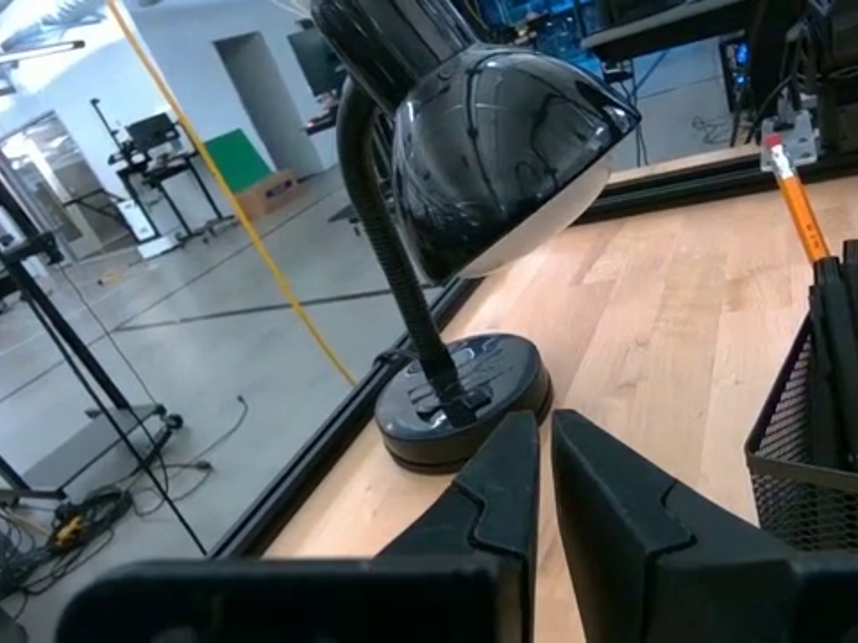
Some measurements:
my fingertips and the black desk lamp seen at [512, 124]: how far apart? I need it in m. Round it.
0.18
